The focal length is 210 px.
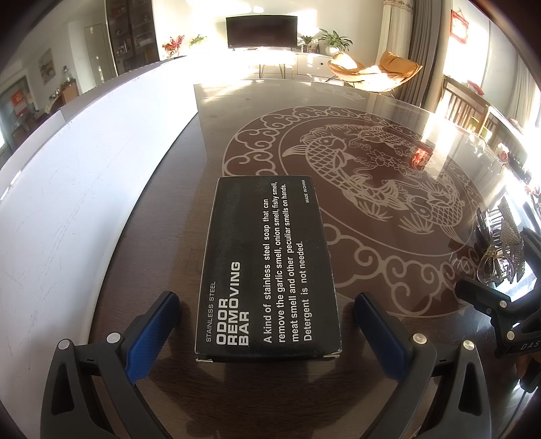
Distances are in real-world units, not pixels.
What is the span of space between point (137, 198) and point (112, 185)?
37 millimetres

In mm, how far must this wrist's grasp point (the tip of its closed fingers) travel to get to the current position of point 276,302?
40

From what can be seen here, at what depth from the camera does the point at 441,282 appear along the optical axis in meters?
0.106

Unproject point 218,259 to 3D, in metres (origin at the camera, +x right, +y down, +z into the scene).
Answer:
(-0.023, 0.013, 0.103)

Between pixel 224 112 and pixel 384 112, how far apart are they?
0.264m

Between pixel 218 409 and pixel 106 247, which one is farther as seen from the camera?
pixel 106 247

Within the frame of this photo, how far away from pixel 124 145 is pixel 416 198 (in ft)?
0.848

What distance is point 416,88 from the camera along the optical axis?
149.6 centimetres

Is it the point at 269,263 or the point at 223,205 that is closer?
the point at 269,263

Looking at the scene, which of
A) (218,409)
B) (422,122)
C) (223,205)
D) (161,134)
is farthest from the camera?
(422,122)

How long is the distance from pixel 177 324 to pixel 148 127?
17.9cm

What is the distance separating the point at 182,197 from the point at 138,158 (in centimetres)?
6.4

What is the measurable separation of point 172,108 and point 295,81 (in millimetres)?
278

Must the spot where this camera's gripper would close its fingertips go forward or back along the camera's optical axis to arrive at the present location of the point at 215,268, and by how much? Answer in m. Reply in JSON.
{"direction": "back", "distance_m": 0.030}

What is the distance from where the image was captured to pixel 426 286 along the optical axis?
0.348ft

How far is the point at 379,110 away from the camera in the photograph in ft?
0.885

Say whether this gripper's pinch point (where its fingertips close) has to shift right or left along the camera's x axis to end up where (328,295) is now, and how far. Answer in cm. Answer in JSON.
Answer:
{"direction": "right", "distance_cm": 3.0}

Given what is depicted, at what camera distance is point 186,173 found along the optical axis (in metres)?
0.172

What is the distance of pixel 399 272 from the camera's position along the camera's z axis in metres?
0.114

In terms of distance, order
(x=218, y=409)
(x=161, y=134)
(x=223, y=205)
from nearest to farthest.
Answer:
(x=218, y=409) < (x=223, y=205) < (x=161, y=134)

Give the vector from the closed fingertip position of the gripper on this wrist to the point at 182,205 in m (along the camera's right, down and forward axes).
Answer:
(-0.063, -0.056, 0.020)

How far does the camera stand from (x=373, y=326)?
0.082 m

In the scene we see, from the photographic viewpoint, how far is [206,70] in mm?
1996

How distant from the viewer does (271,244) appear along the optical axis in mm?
109

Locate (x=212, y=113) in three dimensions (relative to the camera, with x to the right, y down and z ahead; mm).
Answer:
(-74, -168, 248)

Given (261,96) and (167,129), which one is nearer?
(167,129)

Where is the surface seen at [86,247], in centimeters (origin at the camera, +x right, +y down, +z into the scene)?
(-12.1, 0.9, 10.2)
